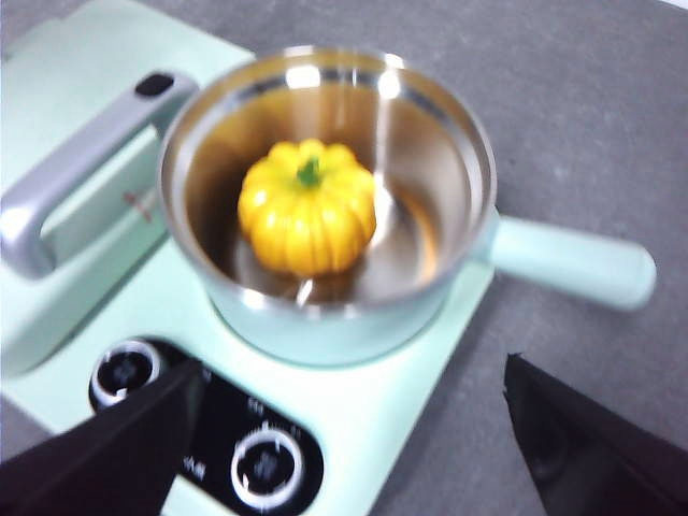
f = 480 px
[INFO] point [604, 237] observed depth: 0.385 m
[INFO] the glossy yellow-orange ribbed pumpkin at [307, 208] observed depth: 0.258 m
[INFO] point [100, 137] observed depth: 0.248 m
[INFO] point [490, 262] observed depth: 0.246 m
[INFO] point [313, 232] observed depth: 0.257 m
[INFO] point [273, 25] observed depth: 0.501 m
